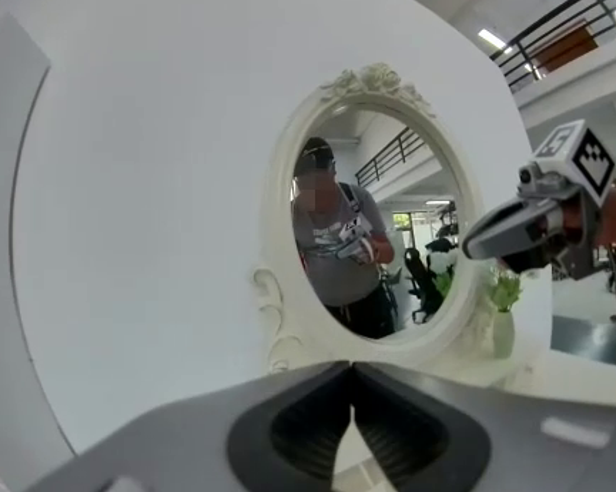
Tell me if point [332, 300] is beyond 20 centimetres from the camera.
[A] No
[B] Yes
B
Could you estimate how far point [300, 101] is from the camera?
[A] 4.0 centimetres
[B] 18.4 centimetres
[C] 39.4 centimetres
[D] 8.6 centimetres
C
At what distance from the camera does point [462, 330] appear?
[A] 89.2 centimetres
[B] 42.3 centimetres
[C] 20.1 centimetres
B
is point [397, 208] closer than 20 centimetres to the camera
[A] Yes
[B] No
B
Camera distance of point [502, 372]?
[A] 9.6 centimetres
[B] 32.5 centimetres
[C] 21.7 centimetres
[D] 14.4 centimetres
B
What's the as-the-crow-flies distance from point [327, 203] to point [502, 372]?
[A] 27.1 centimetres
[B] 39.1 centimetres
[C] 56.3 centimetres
C
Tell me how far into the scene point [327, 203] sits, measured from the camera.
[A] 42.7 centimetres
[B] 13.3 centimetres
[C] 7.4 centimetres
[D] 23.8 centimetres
A
